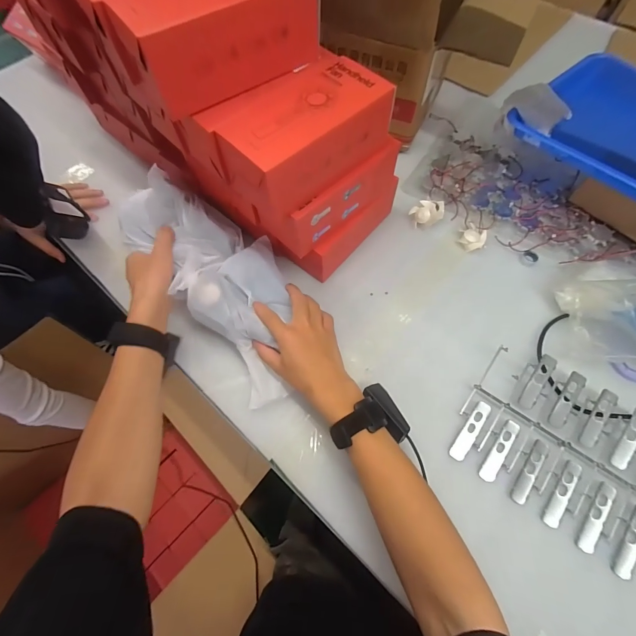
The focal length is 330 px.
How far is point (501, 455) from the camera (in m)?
0.395
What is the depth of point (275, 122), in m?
0.347
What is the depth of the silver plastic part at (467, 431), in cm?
40.8
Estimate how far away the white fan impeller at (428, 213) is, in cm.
54.0
